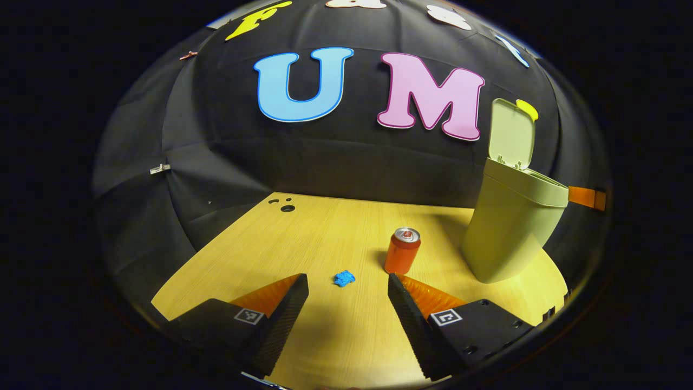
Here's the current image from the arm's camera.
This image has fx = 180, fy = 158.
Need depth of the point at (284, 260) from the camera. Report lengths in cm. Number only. 37.2
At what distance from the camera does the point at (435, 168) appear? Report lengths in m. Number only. 0.536
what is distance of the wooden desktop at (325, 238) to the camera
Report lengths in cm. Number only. 46.2
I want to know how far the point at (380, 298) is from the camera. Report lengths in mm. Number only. 284
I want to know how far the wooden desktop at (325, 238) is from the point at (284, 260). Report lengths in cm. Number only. 13.3
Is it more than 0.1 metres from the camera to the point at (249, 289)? yes
